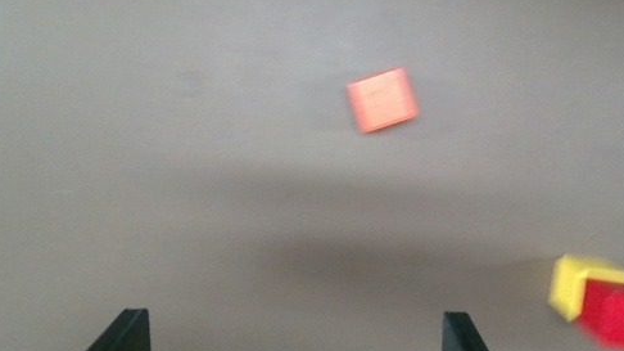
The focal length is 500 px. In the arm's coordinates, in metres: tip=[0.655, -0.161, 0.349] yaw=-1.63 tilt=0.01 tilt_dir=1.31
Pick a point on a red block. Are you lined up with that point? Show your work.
Red block: pixel (623, 315)
Spot straight below the gripper: (323, 165)
Error right in the picture: about 0.268 m
Error up in the picture: about -0.129 m
Picture right, in the arm's axes = (cos(yaw), sin(yaw)) = (cos(-1.63), sin(-1.63)) = (-0.059, -0.998)
Picture up, in the arm's axes = (-sin(yaw), cos(yaw)) = (0.998, -0.059)
Move = error right * picture right + error up * picture up = 0.268 * (-0.059, -0.998) + (-0.129) * (0.998, -0.059) = (-0.145, -0.260) m
Goal = tip + move = (0.655, -0.161) + (-0.145, -0.260) = (0.510, -0.421) m
Length of the move = sqrt((-0.145)^2 + (-0.260)^2) = 0.298 m
Lined up (within 0.02 m)? 0.298 >= 0.02, so no
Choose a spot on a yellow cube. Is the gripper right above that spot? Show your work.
Yellow cube: pixel (574, 269)
Spot straight below the gripper: (323, 165)
Error right in the picture: about 0.251 m
Error up in the picture: about -0.107 m
Picture right, in the arm's axes = (cos(yaw), sin(yaw)) = (cos(-1.63), sin(-1.63)) = (-0.059, -0.998)
Picture up, in the arm's axes = (-sin(yaw), cos(yaw)) = (0.998, -0.059)
Move = error right * picture right + error up * picture up = 0.251 * (-0.059, -0.998) + (-0.107) * (0.998, -0.059) = (-0.122, -0.244) m
Goal = tip + move = (0.655, -0.161) + (-0.122, -0.244) = (0.533, -0.405) m
Length of the move = sqrt((-0.122)^2 + (-0.244)^2) = 0.273 m
Lined up (within 0.02 m)? 0.273 >= 0.02, so no
